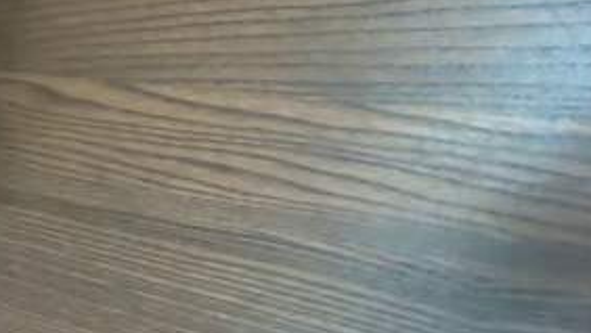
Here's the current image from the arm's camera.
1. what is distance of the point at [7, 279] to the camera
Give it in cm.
42.2 cm
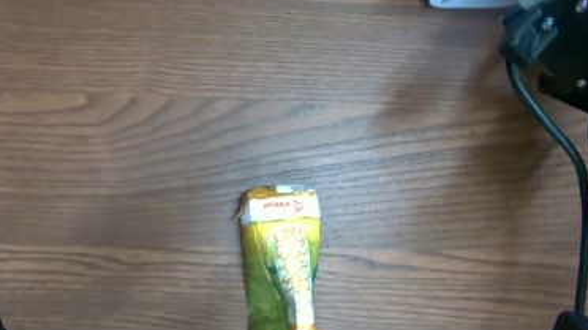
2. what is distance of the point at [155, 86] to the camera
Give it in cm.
41.6 cm
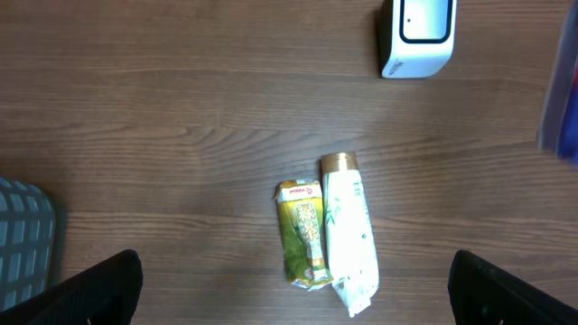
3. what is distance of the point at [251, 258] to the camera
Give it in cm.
39.8 cm
